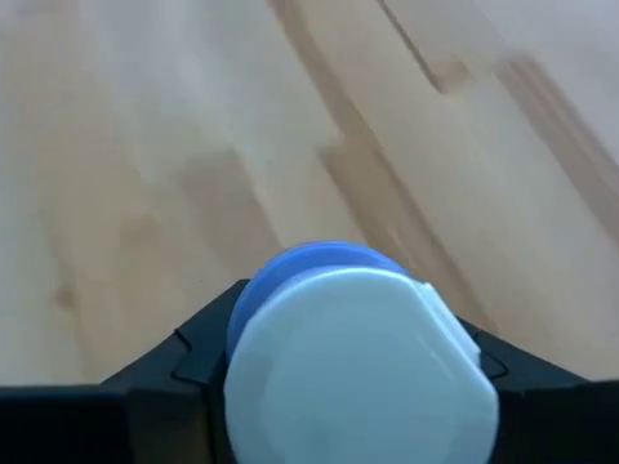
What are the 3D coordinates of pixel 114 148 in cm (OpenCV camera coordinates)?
(-8.9, -3.8, 18.5)

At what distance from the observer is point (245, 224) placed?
173 millimetres

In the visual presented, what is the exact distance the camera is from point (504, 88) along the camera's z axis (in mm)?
178

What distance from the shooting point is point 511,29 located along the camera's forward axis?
0.184 meters

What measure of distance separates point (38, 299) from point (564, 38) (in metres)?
0.249

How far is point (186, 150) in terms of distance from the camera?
182 mm

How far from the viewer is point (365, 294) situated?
0.059 meters

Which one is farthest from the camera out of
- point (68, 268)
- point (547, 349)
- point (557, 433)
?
point (68, 268)

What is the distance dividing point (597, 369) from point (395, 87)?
13.0 centimetres

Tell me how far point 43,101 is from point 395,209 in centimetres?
17.4

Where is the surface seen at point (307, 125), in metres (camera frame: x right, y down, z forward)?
(-0.001, -0.046, 0.181)

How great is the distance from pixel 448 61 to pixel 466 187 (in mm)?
57

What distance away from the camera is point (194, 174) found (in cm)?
17.9

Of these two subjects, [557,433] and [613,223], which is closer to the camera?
[557,433]

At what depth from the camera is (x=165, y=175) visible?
0.180 m

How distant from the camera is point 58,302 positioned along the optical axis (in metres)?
0.171

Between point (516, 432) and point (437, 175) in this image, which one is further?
point (437, 175)
